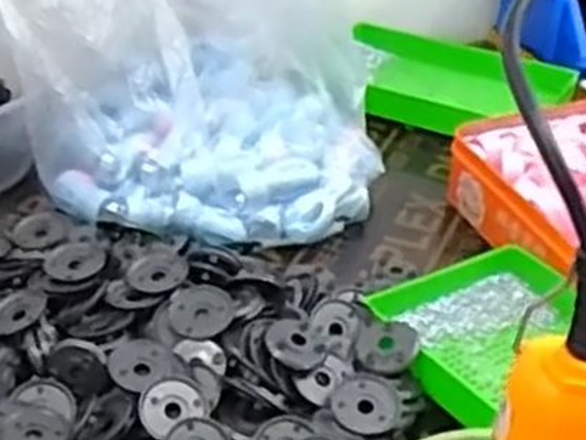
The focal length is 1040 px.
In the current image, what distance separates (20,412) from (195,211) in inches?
9.37

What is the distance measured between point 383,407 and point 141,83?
33.2 cm

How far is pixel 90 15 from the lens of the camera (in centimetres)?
80.8

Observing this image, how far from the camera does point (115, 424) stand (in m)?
0.622

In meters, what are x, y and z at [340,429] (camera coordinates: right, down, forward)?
(0.029, 0.129, 0.643)

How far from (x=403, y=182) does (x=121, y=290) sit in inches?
13.28

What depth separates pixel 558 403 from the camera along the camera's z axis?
1.008ft

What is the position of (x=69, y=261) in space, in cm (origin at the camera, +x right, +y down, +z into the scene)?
(-15.8, 2.9, 72.6)

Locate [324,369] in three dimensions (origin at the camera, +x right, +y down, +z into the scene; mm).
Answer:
(20, 97, 681)

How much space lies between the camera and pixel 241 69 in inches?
37.43

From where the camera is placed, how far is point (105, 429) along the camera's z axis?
0.619 metres

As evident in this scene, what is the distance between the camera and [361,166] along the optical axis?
2.882 ft

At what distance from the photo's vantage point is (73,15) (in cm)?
80.1

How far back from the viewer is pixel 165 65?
0.825 meters

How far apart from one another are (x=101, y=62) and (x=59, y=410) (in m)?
0.314

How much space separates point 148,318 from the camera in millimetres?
695

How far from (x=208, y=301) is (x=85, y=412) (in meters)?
0.116
